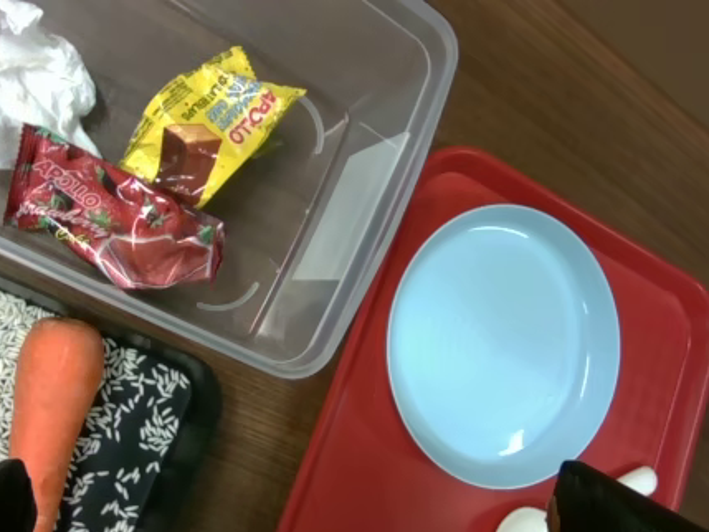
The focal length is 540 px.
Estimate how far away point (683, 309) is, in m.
0.43
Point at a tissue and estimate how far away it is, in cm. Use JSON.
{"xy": [7, 73], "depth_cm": 24.7}
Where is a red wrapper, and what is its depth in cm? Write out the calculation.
Pixel: (142, 237)
Edges: (15, 172), (212, 276)
Apparent size = √((212 - 15)² + (276 - 172)²) = 223 px
Actual size ≈ 10.5 cm
Depth = focal length · actual size / apparent size = 540 · 10.5 / 223 = 25.4 cm
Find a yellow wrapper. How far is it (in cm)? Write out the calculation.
Pixel: (217, 109)
Edges: (157, 183), (250, 68)
Apparent size = √((250 - 157)² + (183 - 68)²) = 148 px
Actual size ≈ 8.1 cm
Depth = focal length · actual size / apparent size = 540 · 8.1 / 148 = 29.6 cm
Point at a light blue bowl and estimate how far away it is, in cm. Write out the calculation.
Pixel: (503, 324)
Edges: (503, 205), (503, 488)
Apparent size = 488 - 205 = 283 px
Actual size ≈ 19.0 cm
Depth = focal length · actual size / apparent size = 540 · 19.0 / 283 = 36.3 cm
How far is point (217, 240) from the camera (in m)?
0.26
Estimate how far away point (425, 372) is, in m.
0.35
